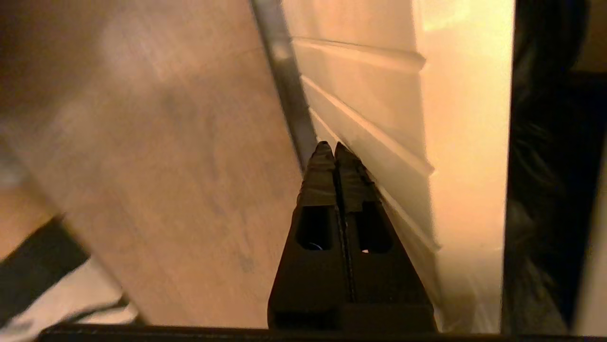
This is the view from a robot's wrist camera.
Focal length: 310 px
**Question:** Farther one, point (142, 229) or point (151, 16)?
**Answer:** point (142, 229)

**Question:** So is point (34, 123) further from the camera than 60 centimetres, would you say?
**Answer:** no

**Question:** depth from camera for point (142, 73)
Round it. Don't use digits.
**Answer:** forty-two centimetres

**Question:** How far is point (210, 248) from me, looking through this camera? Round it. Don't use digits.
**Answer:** fifty-four centimetres

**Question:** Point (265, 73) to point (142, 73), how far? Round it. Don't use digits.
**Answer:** seventeen centimetres

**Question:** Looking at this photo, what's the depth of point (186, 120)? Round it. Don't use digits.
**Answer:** forty-five centimetres

